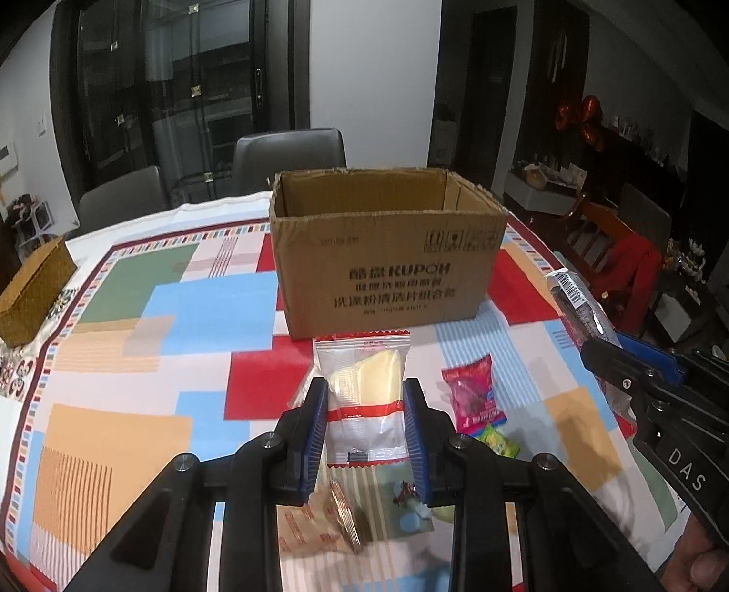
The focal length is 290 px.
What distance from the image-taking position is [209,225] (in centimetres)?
55.6

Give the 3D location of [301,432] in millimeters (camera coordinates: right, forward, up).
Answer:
(-19, 79, -40)

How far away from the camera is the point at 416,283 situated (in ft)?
0.982

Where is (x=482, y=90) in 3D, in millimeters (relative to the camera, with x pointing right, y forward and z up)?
(1275, 2425, 2256)

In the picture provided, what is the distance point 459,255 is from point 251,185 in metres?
0.827

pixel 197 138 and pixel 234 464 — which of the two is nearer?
pixel 234 464

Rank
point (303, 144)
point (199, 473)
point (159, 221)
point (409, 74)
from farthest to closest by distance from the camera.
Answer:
1. point (409, 74)
2. point (303, 144)
3. point (159, 221)
4. point (199, 473)

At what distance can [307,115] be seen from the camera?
1.178 m

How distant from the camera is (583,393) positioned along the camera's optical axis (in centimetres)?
27.5

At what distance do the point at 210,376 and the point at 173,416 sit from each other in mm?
65

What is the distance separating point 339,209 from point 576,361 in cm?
38.4

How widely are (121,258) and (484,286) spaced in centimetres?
69.2

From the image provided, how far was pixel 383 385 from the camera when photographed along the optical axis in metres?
0.117

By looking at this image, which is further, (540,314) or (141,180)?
(141,180)

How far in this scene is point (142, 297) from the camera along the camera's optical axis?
38.2cm

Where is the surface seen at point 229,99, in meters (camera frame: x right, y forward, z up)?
(-0.674, 1.117, 1.002)

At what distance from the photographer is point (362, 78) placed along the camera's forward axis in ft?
3.547

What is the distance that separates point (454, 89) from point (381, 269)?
370.8cm

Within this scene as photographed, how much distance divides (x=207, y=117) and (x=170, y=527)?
5.497 feet

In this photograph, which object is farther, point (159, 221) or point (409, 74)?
point (409, 74)

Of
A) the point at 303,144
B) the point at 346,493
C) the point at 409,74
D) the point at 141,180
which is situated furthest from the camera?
the point at 409,74

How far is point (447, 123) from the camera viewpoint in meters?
2.998

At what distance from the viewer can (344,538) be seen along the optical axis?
6.17 inches
